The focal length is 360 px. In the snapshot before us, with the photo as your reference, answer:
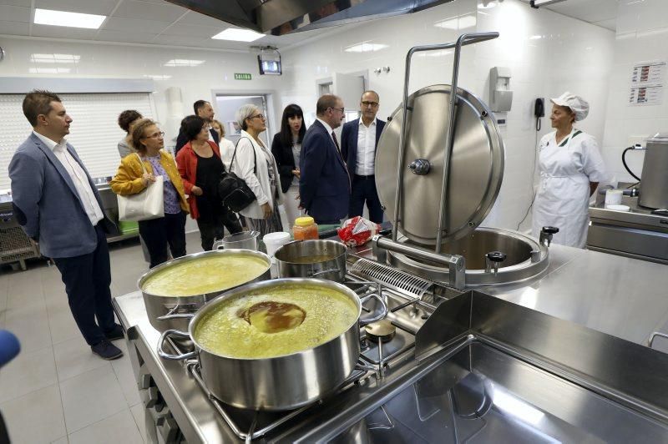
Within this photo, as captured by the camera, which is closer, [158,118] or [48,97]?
[48,97]

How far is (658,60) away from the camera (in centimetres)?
279

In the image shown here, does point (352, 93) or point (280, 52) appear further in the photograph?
point (280, 52)

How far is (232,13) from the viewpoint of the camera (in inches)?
49.1

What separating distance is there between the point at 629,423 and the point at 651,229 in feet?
6.44

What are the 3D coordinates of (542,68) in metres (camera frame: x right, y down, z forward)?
(2.36, -1.74, 4.10)

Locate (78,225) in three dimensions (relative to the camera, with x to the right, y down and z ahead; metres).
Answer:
(-1.57, 0.02, 2.22)

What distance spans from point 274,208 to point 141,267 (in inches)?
84.9

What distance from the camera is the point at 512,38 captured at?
3680 mm

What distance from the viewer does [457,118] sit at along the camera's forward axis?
103 cm

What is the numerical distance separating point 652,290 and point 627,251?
1.62m

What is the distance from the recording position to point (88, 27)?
435 cm

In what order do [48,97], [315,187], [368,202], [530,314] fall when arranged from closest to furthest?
[530,314] → [48,97] → [315,187] → [368,202]

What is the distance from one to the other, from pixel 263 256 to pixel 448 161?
64 centimetres

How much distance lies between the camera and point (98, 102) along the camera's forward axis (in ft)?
16.8

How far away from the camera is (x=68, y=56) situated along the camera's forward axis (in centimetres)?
482

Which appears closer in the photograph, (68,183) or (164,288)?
(164,288)

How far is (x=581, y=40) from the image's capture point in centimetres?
461

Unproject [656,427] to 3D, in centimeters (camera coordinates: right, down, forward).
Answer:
(60, 38, 67)

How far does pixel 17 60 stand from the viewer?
451cm

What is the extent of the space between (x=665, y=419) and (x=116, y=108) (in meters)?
6.26

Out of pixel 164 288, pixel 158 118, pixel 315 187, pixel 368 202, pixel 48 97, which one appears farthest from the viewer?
pixel 158 118

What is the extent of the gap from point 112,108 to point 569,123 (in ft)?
18.5
